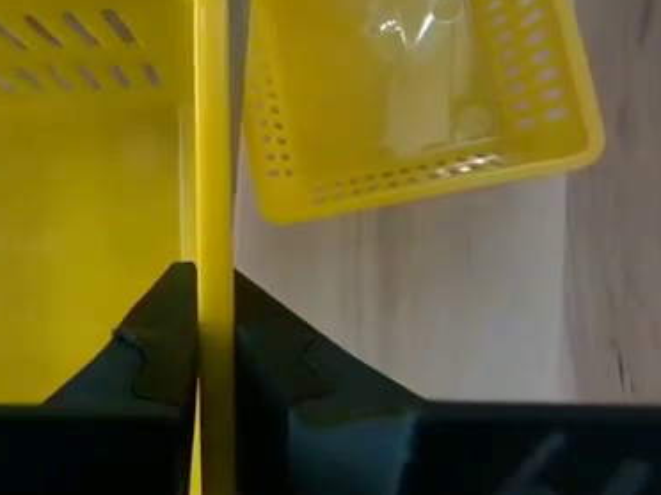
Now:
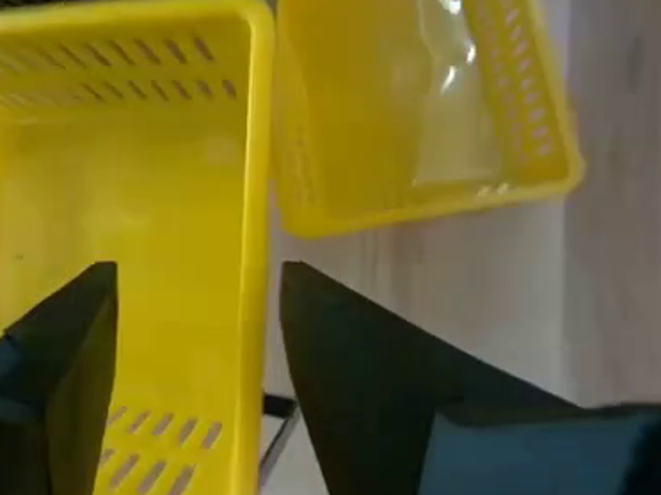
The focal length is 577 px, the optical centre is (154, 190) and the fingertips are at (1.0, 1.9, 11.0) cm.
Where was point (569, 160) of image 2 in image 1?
[588, 130]
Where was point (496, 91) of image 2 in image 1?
[495, 48]
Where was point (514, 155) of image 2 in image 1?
[517, 123]
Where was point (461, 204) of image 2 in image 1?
[457, 181]
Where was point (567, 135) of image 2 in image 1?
[586, 100]
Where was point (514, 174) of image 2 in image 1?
[518, 146]
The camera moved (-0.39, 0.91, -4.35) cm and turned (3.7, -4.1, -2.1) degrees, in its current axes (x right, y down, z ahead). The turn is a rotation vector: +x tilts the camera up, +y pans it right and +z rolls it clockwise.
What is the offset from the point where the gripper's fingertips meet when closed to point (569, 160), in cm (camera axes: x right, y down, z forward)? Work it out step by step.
Match in image 1: (588, 130)
Lens distortion: small
With the camera's turn undone = (588, 130) rotated by (-3.7, 4.1, 2.1) degrees = (656, 183)
Disparity in x = 656 - 569 = 87 px
Pixels from centre = 656 - 154 = 502 px
Depth = (focal length × move right - pixels from centre × move ahead) / disparity = (577 × (-0.39) - 502 × (-4.35)) / 87 = (-225.03 - (-2183.7)) / 87 = 1958.67 / 87 = 22.5 cm
Right of the camera ≈ 16.4 cm
Down from the camera ≈ -1.2 cm
Offset = (right, down, depth) - fingertips = (16.4, -1.2, 22.5) - (1.0, 1.9, 11.0) = (15.4, -3.1, 11.5) cm
Between the fingers? no
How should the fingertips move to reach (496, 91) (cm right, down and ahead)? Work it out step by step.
Match in image 1: (495, 48)
Lens distortion: small
With the camera's turn undone = (495, 48) rotated by (-3.7, 4.1, 2.1) degrees = (553, 95)
Disparity in x = 553 - 496 = 57 px
Pixels from centre = 553 - 154 = 399 px
Depth = (focal length × move right - pixels from centre × move ahead) / disparity = (577 × (-0.39) - 399 × (-4.35)) / 57 = (-225.03 - (-1735.65)) / 57 = 1510.62 / 57 = 26.5 cm
Right of the camera ≈ 15.9 cm
Down from the camera ≈ -4.6 cm
Offset = (right, down, depth) - fingertips = (15.9, -4.6, 26.5) - (1.0, 1.9, 11.0) = (14.9, -6.5, 15.5) cm
Between the fingers? no
